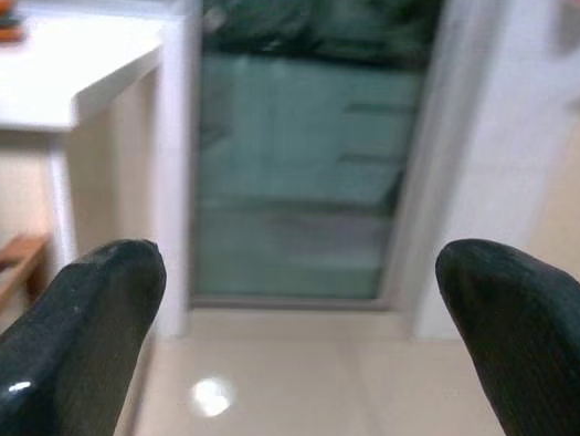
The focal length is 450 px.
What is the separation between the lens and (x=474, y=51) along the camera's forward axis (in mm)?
1002

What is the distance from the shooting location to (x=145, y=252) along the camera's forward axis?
0.281ft

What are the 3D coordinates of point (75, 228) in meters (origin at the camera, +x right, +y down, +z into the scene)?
(-0.250, 0.012, 0.514)

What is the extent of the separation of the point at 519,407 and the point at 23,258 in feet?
1.60

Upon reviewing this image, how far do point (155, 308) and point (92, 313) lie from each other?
0.03 m

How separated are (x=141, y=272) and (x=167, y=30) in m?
0.89

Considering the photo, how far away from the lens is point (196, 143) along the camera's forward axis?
1052 mm

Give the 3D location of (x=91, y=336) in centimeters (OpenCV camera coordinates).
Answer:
(-2.9, 1.7, 6.5)

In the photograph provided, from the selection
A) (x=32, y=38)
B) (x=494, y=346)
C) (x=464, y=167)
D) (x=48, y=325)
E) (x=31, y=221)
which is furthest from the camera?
(x=464, y=167)

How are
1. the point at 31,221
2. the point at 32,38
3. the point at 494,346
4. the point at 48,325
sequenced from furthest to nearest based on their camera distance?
1. the point at 32,38
2. the point at 31,221
3. the point at 494,346
4. the point at 48,325

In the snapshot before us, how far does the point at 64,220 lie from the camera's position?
50.1 cm

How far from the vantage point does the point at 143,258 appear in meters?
0.08

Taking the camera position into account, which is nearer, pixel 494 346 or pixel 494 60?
pixel 494 346

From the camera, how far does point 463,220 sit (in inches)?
44.12

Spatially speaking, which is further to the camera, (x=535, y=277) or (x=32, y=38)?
(x=32, y=38)

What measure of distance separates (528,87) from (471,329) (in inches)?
41.64

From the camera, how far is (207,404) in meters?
1.00

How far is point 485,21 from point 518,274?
1055mm

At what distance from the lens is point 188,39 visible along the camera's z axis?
0.89 m

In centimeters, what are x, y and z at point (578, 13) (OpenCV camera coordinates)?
(57.9, -41.1, 93.3)

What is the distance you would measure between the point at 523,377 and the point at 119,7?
0.95 metres

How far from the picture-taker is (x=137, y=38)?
2.759 feet

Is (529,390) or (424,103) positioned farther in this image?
(424,103)
